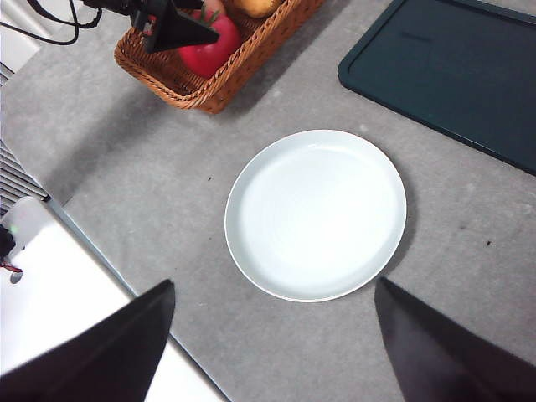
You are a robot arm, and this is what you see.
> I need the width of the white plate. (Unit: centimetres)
18.5 cm.
